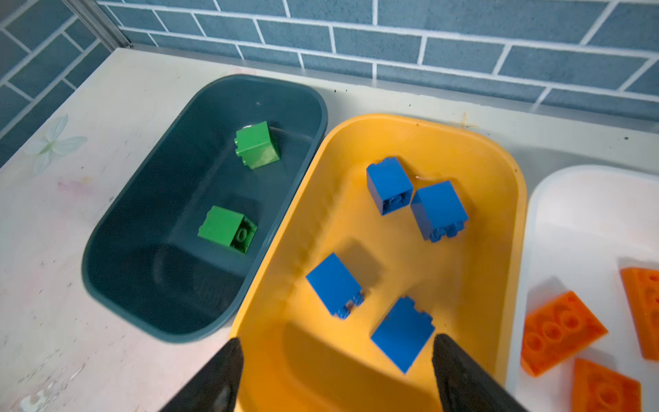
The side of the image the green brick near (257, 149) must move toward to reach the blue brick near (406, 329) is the right.
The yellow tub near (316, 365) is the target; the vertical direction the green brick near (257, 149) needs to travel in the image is down.
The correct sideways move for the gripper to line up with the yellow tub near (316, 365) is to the left.
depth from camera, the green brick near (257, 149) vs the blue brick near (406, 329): farther
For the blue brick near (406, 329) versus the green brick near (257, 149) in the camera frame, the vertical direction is down.
